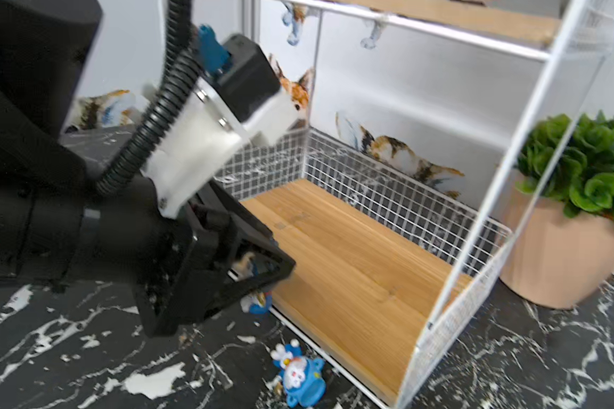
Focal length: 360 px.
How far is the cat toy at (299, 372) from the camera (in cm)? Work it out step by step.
True span ≈ 3.3 cm
Opposite edges: (281, 379), (323, 365)
Span in pixels = √((323 − 281)² + (379 − 365)²) = 44 px
Depth = focal length × true span / span in pixels = 360 × 3.3 / 44 = 27.0 cm
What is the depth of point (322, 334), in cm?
31.4
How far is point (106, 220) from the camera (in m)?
0.16
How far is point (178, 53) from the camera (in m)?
0.14
